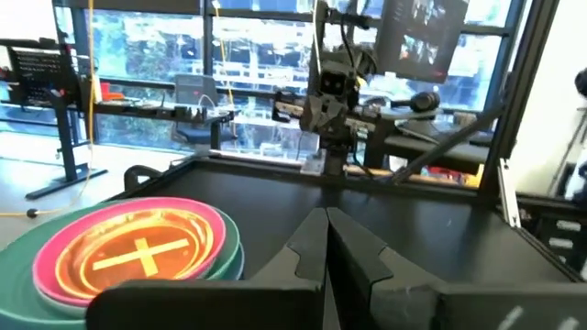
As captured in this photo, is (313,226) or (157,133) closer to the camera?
(313,226)

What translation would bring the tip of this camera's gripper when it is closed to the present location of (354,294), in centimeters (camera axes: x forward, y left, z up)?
(-3.9, -0.4, -1.1)

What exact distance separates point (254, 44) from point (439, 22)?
218.6 cm

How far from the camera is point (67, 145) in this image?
2.44m

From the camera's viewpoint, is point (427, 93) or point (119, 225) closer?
point (119, 225)

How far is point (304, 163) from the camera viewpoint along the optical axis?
79.2 cm

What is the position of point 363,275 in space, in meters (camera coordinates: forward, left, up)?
(0.063, -0.014, -0.023)

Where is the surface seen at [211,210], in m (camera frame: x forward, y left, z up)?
(0.405, 0.116, -0.058)

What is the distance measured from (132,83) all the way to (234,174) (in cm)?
302.4

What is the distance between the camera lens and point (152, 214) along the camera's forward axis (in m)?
0.39

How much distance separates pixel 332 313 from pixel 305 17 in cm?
295.2

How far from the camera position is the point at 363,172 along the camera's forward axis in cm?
75.5

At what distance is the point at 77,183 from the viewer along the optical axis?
249.9 cm

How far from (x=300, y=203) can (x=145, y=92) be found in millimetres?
3149

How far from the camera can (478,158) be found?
0.86 m

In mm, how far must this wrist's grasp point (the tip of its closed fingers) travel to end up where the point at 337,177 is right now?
611

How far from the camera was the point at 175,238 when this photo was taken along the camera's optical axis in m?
0.36

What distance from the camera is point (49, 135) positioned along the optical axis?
10.750ft

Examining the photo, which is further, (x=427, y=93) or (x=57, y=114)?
(x=57, y=114)

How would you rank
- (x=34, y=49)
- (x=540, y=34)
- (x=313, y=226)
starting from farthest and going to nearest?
(x=34, y=49) → (x=540, y=34) → (x=313, y=226)

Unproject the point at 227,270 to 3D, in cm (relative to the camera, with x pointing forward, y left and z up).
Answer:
(32.4, 7.6, -11.3)

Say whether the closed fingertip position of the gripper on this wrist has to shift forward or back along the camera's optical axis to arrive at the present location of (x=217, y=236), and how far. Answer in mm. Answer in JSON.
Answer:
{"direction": "forward", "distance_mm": 244}

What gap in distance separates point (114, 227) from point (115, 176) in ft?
9.05

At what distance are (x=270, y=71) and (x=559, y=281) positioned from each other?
288.9 cm

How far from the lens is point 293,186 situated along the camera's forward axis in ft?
2.22

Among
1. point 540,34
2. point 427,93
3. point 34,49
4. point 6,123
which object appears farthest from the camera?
point 6,123

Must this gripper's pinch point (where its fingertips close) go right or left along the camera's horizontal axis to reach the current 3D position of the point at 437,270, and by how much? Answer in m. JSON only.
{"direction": "right", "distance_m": 0.187}
